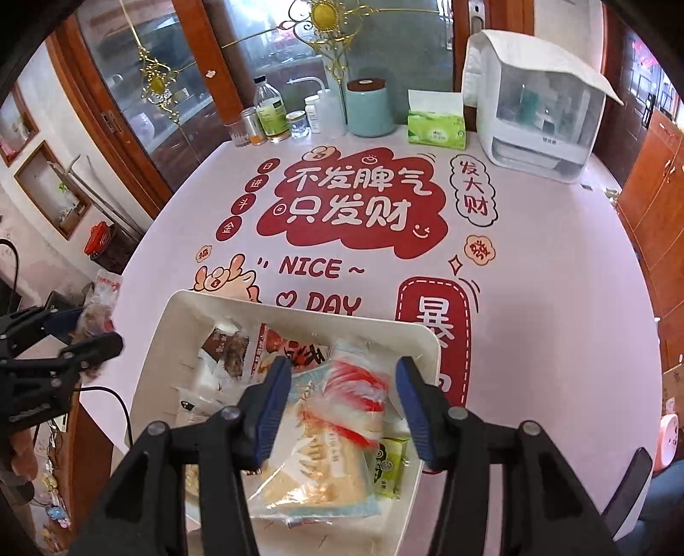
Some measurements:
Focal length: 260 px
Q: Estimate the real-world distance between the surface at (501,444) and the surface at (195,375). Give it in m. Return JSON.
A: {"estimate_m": 0.360}
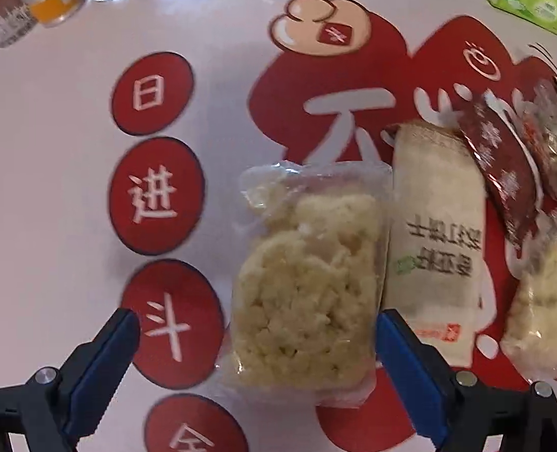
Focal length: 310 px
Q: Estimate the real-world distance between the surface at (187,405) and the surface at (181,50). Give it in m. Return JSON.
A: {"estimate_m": 0.203}
